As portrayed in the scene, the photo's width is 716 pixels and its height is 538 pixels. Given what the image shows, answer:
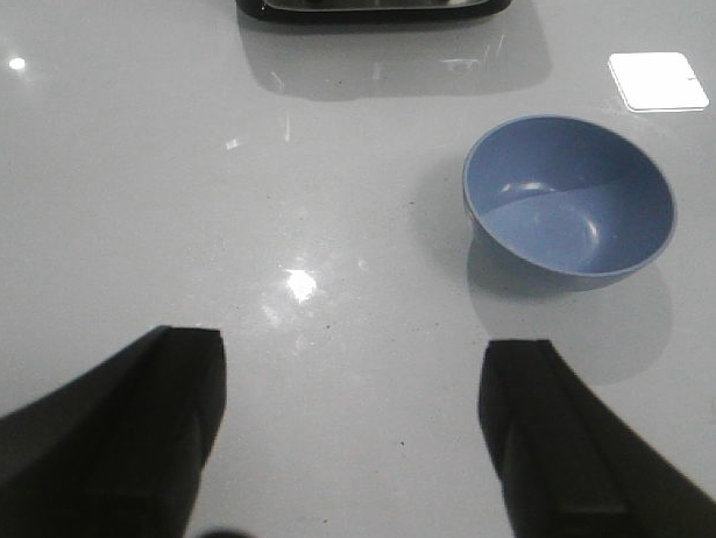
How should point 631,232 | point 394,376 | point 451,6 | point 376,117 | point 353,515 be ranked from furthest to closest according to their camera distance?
point 451,6, point 376,117, point 631,232, point 394,376, point 353,515

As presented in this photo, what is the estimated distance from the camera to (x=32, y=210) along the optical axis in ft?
1.399

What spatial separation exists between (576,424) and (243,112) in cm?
44.7

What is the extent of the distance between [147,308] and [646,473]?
356mm

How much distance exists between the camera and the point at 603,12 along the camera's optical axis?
56.6 cm

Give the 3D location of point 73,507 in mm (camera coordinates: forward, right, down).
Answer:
(75, -36, 30)

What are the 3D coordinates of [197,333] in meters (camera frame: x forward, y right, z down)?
(0.110, -0.031, 0.012)

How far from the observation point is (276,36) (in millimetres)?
539

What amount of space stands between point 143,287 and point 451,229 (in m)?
0.221

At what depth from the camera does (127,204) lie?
16.96 inches

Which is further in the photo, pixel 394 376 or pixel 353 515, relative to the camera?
pixel 394 376

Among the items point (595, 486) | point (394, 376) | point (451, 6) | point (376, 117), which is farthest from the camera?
point (451, 6)

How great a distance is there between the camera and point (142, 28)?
21.42 inches

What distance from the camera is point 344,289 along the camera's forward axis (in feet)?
1.293

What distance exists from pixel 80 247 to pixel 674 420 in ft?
1.329

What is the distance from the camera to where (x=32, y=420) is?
79mm

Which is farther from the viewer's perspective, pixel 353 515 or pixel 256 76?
pixel 256 76

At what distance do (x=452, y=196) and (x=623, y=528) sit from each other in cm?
38.0

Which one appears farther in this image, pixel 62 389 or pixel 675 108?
pixel 675 108

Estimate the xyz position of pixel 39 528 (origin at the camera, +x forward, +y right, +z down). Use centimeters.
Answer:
(6.9, -3.7, 3.0)

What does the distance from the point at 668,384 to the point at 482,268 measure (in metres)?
0.135

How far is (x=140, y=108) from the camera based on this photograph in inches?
19.11

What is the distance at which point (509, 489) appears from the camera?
95 mm
